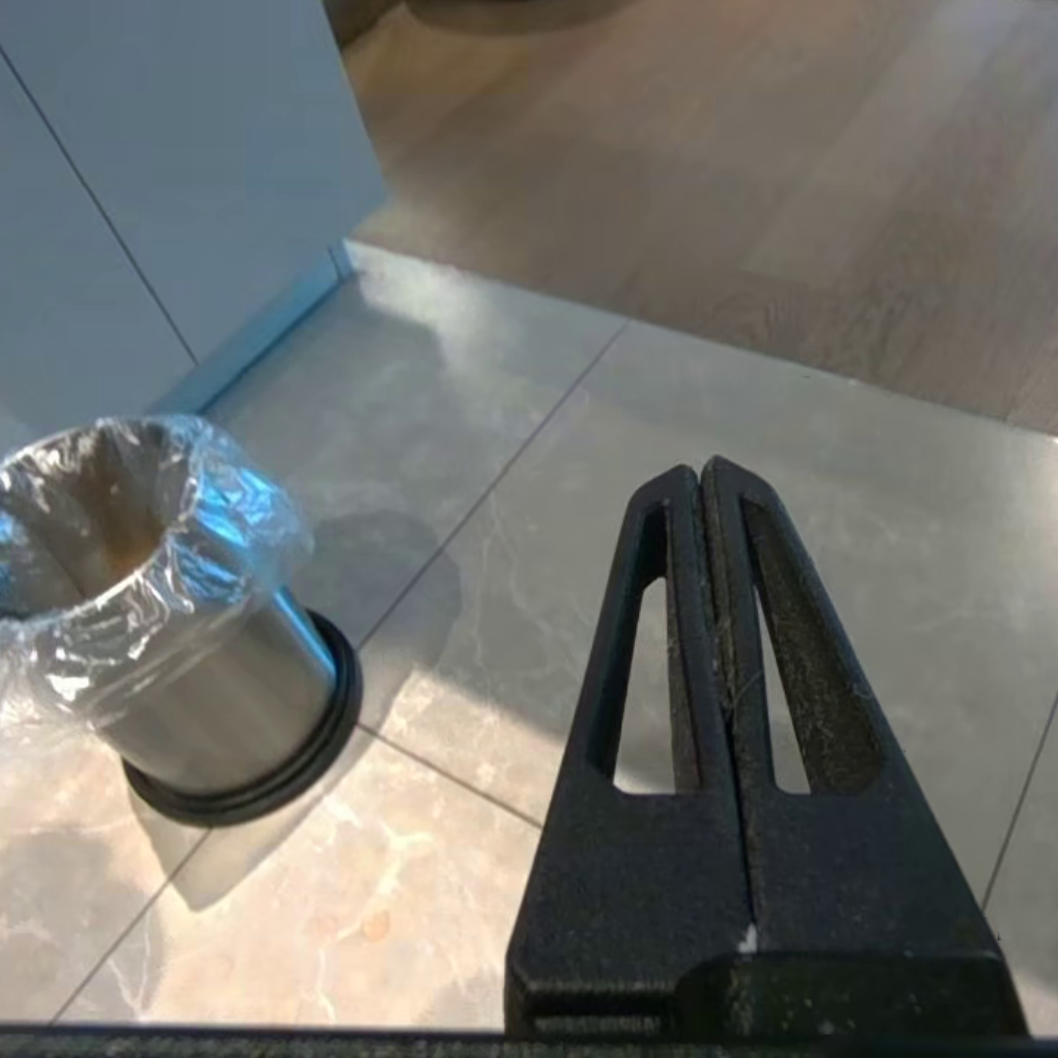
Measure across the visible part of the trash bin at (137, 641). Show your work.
Real size ≈ 34.4 cm
Endpoints: (81, 427), (185, 821)
Size in the image = √((185 − 81)² + (821 − 427)²) = 407 px
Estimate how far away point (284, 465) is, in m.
1.062
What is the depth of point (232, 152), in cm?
98.4
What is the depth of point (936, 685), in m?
0.804
